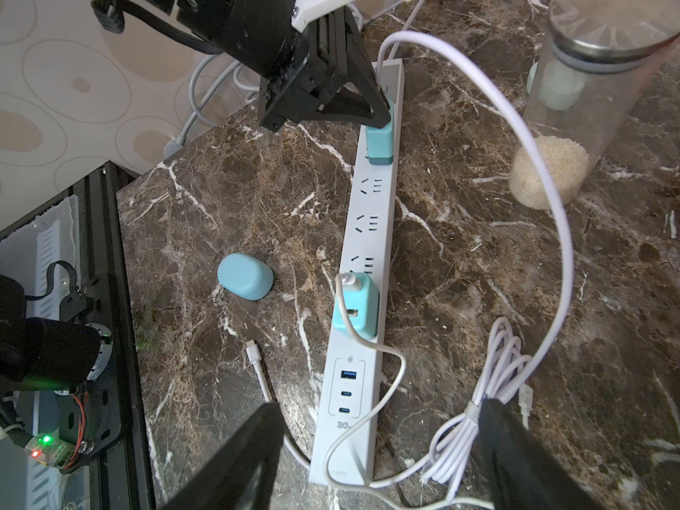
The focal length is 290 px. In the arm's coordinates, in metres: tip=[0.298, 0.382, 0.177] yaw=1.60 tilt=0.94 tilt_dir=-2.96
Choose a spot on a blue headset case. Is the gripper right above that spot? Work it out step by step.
Blue headset case: pixel (245, 275)
Spot straight below the gripper: (421, 410)
Offset right in the picture ≈ -0.172 m
Offset up in the picture ≈ 0.114 m
Picture right, in the arm's axes = (cos(yaw), sin(yaw)) = (cos(1.60), sin(1.60)) = (-0.029, 1.000)
Picture up, in the arm's axes = (-sin(yaw), cos(yaw)) = (-1.000, -0.029)
Move = offset right * picture right + offset up * picture up = -0.172 * (-0.029, 1.000) + 0.114 * (-1.000, -0.029) = (-0.109, -0.175) m
Goal = tip + move = (0.298, 0.382) + (-0.109, -0.175) = (0.189, 0.207) m
Length of the move = sqrt((-0.109)^2 + (-0.175)^2) = 0.206 m
Lined up (within 0.02 m)? 0.206 >= 0.02, so no
